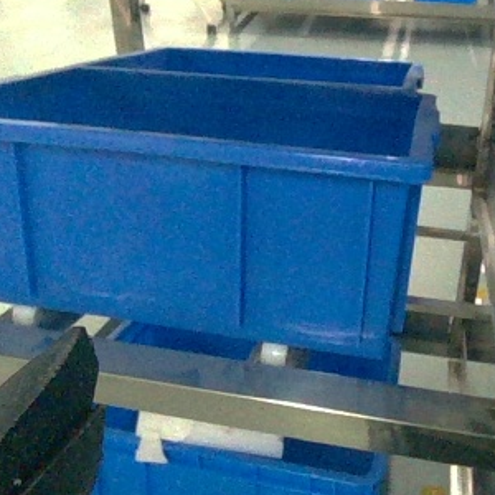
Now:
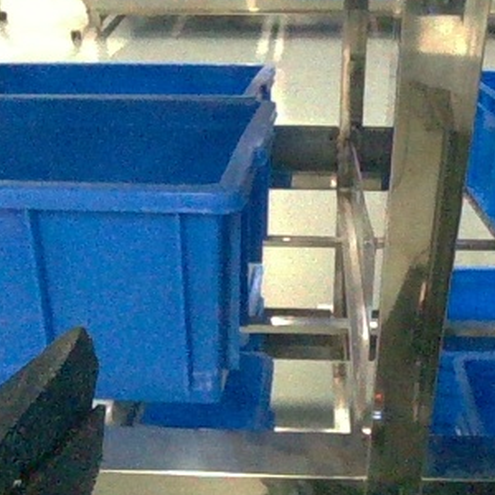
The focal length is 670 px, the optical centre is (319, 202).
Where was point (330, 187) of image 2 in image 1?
[465, 186]
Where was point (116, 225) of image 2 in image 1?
[315, 186]
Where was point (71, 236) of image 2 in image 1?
[275, 193]
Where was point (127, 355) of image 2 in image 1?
[308, 306]
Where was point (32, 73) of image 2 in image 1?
[198, 57]
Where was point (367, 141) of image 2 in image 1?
out of view
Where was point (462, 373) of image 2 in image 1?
out of view
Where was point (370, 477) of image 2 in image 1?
out of view
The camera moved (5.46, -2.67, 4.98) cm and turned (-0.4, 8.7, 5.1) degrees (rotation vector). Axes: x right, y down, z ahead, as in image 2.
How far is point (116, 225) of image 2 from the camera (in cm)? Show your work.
Match in image 1: (315, 186)
Lens distortion: small
Corrected for the turn = (315, 186) rotated by (0.4, -8.7, -5.1) degrees = (211, 186)
Parallax in x = 211 - 116 = 95 px
Pixels from centre = 211 - 319 = -108 px
Depth = (focal length * move right - pixels from centre * move ahead) / parallax = (670 * 5.46 - (-108) * 4.98) / 95 = (3658.2 - (-537.84)) / 95 = 4196.04 / 95 = 44.2 cm
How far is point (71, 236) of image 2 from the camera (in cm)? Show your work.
Match in image 1: (275, 193)
Lens distortion: small
Corrected for the turn = (275, 193) rotated by (0.4, -8.7, -5.1) degrees = (170, 197)
Parallax in x = 170 - 71 = 99 px
Pixels from centre = 170 - 319 = -149 px
Depth = (focal length * move right - pixels from centre * move ahead) / parallax = (670 * 5.46 - (-149) * 4.98) / 99 = (3658.2 - (-742.02)) / 99 = 4400.22 / 99 = 44.4 cm
